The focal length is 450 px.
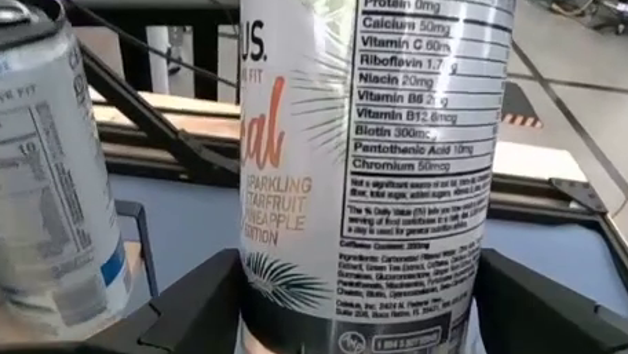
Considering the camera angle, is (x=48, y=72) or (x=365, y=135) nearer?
(x=365, y=135)

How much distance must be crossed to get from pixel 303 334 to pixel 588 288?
518mm

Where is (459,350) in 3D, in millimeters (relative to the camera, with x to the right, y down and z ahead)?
(32, 38, 95)

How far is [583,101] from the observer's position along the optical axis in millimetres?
2872

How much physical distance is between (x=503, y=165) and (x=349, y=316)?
24.09 inches

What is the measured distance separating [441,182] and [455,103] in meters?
0.014

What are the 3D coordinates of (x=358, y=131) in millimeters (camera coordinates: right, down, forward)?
(8, -8, 76)

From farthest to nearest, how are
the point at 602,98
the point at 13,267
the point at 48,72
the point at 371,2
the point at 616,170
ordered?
the point at 602,98, the point at 616,170, the point at 13,267, the point at 48,72, the point at 371,2

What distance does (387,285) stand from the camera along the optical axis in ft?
0.267

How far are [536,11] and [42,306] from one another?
15.075 ft

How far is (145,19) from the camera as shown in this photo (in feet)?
2.479

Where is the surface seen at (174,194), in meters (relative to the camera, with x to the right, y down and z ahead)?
(-0.160, 0.021, 0.512)

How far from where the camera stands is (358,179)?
77 mm

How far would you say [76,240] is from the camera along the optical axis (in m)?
0.180

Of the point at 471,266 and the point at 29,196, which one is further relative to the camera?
the point at 29,196

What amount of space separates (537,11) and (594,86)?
1.278 meters

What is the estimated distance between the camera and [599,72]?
10.532ft

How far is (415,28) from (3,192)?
0.149 meters

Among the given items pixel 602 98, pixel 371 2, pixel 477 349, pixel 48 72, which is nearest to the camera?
pixel 371 2

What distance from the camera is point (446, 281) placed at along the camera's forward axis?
3.36 inches

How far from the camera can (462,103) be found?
3.07 inches

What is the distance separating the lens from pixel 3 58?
132 millimetres

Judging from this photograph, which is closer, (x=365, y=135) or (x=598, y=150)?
(x=365, y=135)
